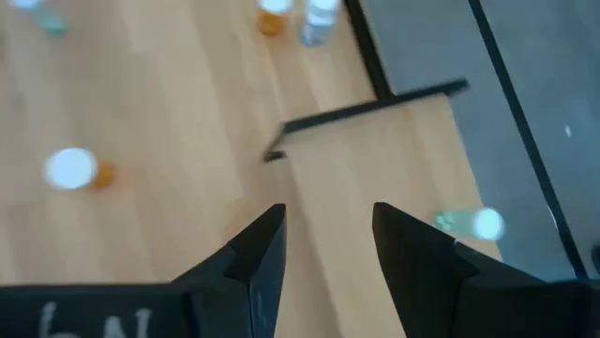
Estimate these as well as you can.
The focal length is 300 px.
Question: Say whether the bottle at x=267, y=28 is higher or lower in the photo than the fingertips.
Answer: The bottle at x=267, y=28 is higher in the photo.

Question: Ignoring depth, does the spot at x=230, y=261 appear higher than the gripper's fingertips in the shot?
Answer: No.

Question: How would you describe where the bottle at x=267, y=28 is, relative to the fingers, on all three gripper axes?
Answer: Roughly 2.3 inches to the left, 3.6 inches up and 15.5 inches forward.

